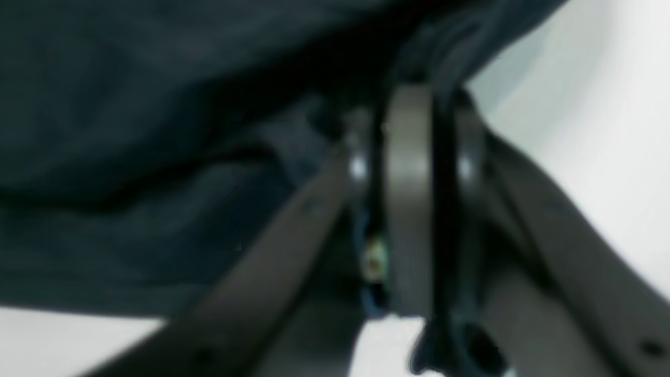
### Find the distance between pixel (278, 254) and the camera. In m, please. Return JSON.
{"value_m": 0.079}

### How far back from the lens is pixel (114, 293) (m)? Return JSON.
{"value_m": 0.174}

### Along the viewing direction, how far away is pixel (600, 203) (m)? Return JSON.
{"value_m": 0.172}

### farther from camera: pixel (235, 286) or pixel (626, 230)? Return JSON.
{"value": "pixel (626, 230)"}

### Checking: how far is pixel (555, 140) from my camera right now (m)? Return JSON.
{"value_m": 0.164}

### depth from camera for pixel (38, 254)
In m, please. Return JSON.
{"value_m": 0.170}

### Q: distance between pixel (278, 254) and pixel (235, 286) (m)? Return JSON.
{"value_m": 0.008}

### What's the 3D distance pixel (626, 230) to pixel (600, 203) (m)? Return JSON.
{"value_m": 0.015}

